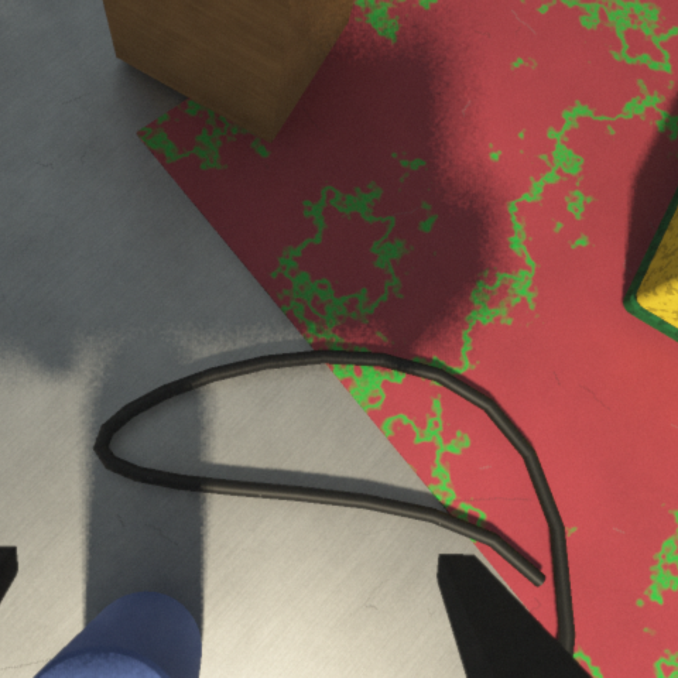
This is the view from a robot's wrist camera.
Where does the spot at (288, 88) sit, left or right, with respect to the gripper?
right
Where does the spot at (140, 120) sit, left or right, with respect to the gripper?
left
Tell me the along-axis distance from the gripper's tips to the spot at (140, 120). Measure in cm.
10.4
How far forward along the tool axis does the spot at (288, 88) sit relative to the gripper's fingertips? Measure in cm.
8.8
